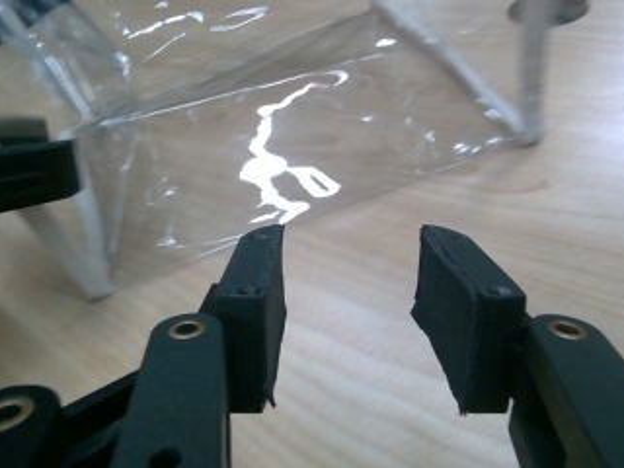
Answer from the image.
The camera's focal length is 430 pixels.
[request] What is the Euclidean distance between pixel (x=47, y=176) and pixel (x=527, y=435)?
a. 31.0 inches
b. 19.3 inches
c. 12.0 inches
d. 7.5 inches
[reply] d
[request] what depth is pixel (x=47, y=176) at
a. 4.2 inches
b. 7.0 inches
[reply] b
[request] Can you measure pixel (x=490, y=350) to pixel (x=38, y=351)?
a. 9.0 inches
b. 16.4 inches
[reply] a
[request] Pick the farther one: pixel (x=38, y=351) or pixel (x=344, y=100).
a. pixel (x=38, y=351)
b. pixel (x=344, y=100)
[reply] b
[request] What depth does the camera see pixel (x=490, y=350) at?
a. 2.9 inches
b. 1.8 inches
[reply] a
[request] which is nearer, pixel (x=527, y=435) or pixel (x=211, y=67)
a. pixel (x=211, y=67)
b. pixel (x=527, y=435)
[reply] b
